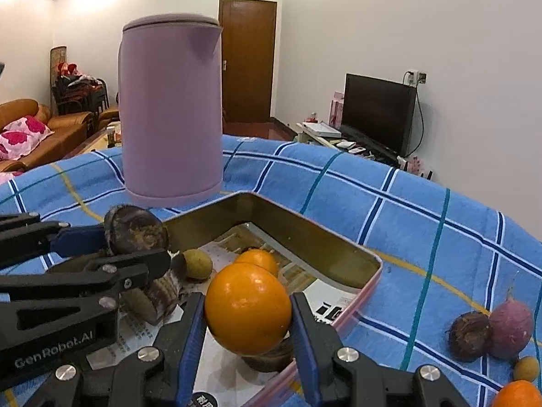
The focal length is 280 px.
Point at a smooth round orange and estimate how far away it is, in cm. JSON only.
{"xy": [247, 313], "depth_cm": 9.9}
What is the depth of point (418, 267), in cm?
23.0
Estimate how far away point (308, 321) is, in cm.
9.2
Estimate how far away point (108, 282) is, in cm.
11.1
